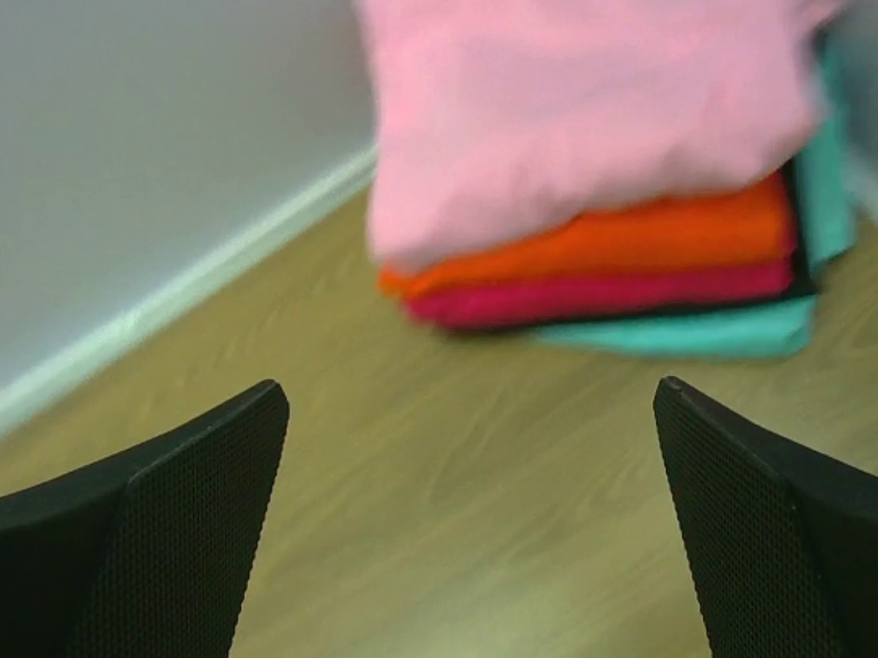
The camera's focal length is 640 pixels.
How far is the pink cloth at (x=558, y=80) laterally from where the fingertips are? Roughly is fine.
Roughly 4cm to the right for the pink cloth at (x=558, y=80).
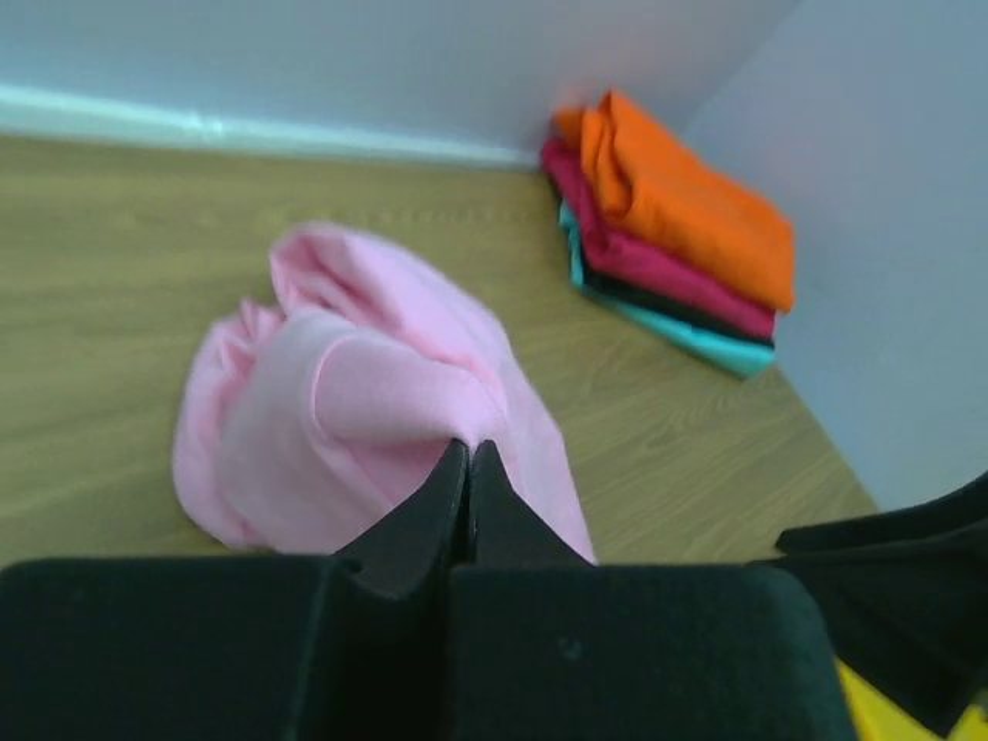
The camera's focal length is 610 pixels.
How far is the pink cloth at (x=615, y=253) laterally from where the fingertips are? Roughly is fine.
Roughly 11cm to the right for the pink cloth at (x=615, y=253).
